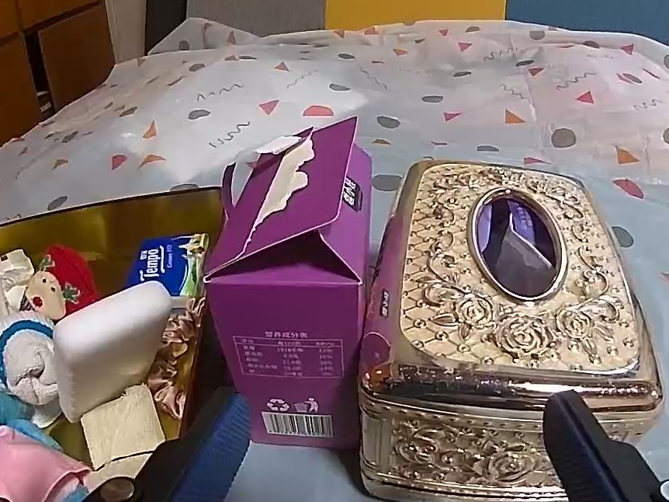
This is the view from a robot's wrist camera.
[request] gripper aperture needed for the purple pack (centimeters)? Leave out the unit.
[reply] 6.0
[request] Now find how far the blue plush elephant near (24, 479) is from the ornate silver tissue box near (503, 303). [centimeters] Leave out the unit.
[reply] 24.2
